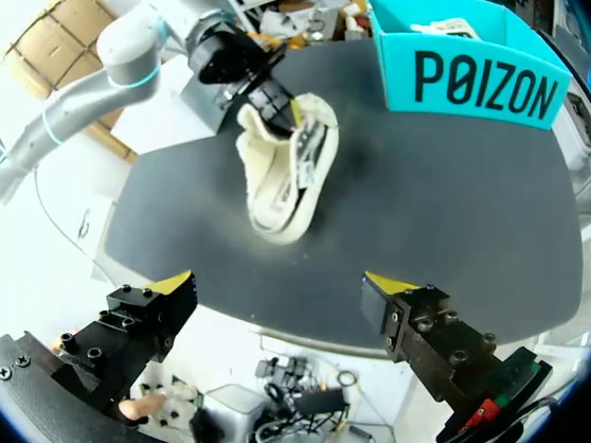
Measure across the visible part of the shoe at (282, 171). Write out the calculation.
True size ≈ 12.9 cm
Edge pixels: (246, 178), (332, 162)
Size in the image = √((332 − 246)² + (178 − 162)²) = 87 px
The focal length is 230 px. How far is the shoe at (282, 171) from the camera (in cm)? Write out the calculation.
Depth = focal length × true size ÷ size in the image = 230 × 12.9 ÷ 87 = 34.1 cm
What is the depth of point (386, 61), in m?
0.26
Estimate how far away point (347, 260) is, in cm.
27.9
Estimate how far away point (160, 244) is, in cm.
43.8
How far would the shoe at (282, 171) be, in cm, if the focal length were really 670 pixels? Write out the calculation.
Depth = focal length × true size ÷ size in the image = 670 × 12.9 ÷ 87 = 99.3 cm
